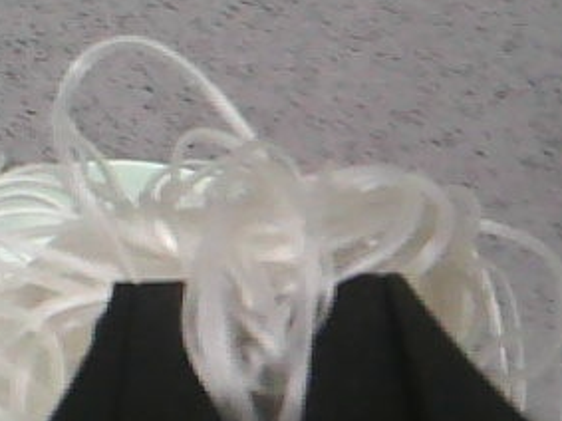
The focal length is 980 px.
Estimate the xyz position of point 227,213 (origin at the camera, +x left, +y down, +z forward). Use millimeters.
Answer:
(8, 0, 137)

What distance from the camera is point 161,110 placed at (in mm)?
377

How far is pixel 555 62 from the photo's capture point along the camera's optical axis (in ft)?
1.331

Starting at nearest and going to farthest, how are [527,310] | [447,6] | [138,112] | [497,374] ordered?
[497,374] < [527,310] < [138,112] < [447,6]

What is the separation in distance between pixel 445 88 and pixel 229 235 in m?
0.278

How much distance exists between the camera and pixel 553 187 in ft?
1.224

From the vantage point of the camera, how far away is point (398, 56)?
1.315 ft

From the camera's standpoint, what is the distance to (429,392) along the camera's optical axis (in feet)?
0.308

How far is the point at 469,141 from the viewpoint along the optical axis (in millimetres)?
381

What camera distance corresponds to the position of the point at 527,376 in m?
0.326

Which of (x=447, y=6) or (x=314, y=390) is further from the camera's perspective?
(x=447, y=6)

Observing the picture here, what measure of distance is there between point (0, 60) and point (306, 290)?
0.983 ft

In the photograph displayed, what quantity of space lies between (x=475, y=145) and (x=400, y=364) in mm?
288

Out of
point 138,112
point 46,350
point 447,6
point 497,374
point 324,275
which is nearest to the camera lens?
point 324,275

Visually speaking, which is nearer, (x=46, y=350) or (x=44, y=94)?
(x=46, y=350)

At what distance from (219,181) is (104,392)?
6.3 cm

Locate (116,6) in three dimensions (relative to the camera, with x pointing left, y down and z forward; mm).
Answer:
(70, -85, 403)

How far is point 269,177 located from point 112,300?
0.041 metres

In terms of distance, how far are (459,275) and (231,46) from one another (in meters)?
0.257

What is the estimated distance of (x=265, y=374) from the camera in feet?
0.354

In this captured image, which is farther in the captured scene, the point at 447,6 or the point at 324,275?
the point at 447,6

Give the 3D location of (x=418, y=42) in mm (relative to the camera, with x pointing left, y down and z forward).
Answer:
(-57, -70, 406)

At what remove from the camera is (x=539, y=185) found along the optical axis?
0.373m
